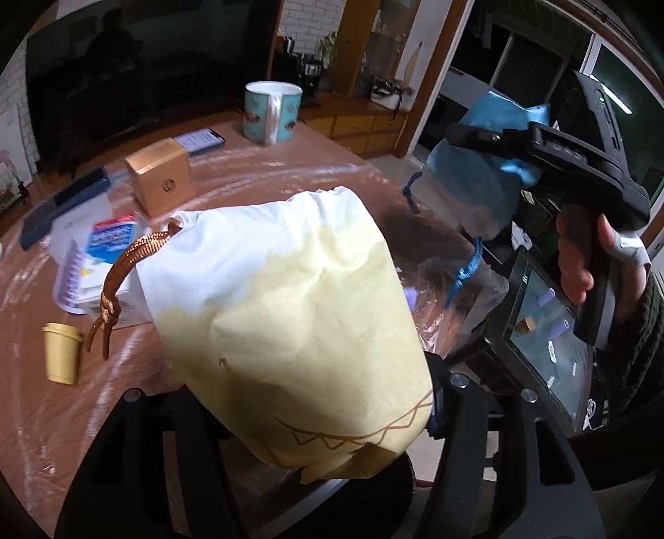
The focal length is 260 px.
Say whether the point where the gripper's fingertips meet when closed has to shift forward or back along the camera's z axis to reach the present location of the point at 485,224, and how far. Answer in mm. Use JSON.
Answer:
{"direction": "forward", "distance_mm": 48}

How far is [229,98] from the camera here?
104.1cm

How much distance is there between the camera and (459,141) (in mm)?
150

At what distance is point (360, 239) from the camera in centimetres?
9.7

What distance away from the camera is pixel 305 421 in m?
0.065

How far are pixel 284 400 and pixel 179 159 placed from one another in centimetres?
23.7

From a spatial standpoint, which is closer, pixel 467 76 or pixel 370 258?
pixel 370 258

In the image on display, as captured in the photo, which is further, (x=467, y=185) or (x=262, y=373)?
(x=467, y=185)

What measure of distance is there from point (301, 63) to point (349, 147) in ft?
2.705

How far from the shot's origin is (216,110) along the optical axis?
109.4cm

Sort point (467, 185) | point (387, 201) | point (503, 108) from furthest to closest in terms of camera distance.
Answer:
point (387, 201) → point (467, 185) → point (503, 108)

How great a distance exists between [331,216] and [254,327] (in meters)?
0.050

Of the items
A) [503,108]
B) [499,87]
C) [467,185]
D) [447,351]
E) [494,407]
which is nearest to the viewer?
[494,407]

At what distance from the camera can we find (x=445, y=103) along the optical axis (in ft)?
8.410

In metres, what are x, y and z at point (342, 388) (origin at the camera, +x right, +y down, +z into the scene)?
(0.004, 0.035, 0.070)

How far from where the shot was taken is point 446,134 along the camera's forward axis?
156 millimetres

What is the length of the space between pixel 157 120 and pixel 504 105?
52.24 inches

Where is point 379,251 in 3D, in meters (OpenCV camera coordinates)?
(0.019, -0.007, 0.097)

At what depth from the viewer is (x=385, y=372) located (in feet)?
0.245

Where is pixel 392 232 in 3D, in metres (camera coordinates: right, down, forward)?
(0.069, -0.043, 0.273)

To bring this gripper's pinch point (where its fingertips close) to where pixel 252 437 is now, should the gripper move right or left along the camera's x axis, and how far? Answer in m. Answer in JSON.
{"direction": "left", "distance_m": 0.024}

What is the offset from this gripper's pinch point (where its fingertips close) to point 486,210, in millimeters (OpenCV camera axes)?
(125, -83, 40)

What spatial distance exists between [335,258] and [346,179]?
25.7 centimetres

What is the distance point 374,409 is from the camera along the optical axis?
0.068 m

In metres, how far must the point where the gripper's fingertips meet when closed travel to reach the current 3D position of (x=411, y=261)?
0.154

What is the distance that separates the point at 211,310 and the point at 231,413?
33 millimetres

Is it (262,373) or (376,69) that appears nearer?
(262,373)
